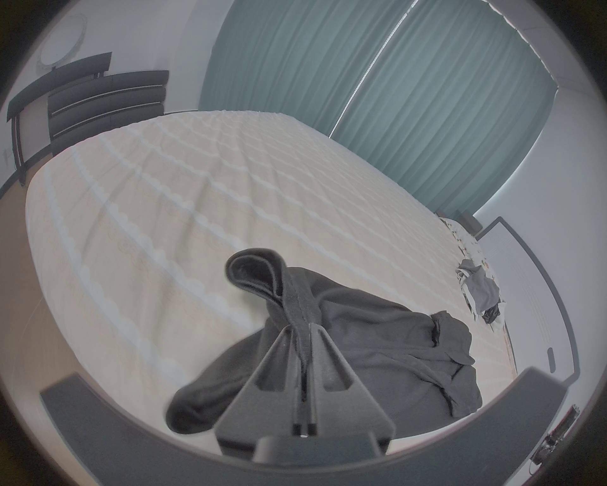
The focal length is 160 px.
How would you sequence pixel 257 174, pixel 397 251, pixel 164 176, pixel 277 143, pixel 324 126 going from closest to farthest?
pixel 164 176, pixel 257 174, pixel 397 251, pixel 277 143, pixel 324 126

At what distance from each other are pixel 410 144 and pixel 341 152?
85.0 centimetres

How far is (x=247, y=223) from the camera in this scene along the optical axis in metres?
0.232

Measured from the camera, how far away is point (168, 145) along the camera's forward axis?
26.2 centimetres

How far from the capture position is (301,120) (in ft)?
4.428

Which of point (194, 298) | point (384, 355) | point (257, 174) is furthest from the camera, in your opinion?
point (257, 174)

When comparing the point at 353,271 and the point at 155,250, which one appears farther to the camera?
the point at 353,271

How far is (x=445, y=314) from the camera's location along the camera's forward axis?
0.876ft

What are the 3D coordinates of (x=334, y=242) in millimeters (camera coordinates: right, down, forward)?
(58, -2, 294)

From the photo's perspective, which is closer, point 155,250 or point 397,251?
point 155,250

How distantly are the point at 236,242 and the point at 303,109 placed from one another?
1.646m

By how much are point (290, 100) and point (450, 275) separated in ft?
5.859

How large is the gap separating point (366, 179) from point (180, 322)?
31.76 inches

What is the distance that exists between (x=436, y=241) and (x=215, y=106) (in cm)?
241.8

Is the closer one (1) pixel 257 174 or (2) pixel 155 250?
(2) pixel 155 250

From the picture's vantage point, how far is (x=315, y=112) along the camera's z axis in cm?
126.5

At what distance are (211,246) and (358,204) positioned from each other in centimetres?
40.1

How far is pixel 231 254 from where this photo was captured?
0.189 meters

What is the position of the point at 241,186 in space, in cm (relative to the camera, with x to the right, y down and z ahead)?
(-11.0, -10.1, 27.6)

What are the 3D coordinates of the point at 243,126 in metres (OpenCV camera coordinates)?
(-0.217, -0.427, 0.503)

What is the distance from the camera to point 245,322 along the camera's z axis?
14.9cm

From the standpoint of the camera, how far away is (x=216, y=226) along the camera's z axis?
0.204m

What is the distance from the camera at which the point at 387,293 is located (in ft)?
0.882
